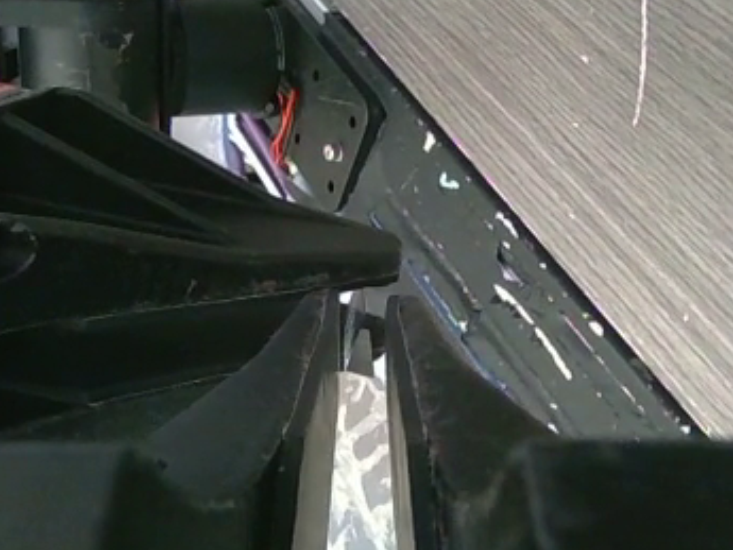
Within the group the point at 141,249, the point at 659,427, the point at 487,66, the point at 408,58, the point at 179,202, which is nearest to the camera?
the point at 141,249

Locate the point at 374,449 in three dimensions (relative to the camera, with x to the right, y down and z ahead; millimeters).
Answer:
(4, 89, 437)

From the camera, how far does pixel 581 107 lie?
0.29m

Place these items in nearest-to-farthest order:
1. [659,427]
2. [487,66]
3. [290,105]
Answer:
[659,427]
[487,66]
[290,105]

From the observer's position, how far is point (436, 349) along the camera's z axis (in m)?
0.11

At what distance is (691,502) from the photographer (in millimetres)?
34

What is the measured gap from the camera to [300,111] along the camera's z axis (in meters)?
0.44

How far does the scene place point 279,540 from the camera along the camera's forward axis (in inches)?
2.64

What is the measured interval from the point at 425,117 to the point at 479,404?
0.28 m

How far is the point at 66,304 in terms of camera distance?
0.414 ft

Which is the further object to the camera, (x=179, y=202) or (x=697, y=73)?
(x=697, y=73)

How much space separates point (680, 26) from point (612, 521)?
0.810 feet

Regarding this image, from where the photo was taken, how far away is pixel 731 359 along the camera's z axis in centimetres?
25.4

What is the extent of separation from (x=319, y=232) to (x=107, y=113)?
5.1 centimetres

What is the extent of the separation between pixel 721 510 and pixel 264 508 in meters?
0.03

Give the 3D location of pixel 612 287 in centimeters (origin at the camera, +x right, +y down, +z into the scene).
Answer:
(8.5, 0.4, 28.9)

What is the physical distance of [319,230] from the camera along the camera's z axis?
0.16 metres

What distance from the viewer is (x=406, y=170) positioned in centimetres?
37.8

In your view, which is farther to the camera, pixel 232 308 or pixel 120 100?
pixel 120 100

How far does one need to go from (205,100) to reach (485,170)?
6.34 inches

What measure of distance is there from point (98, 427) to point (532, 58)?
0.22m

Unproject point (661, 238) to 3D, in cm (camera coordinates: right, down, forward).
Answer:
(9.5, -1.2, 26.9)

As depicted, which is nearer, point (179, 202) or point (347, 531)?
point (179, 202)
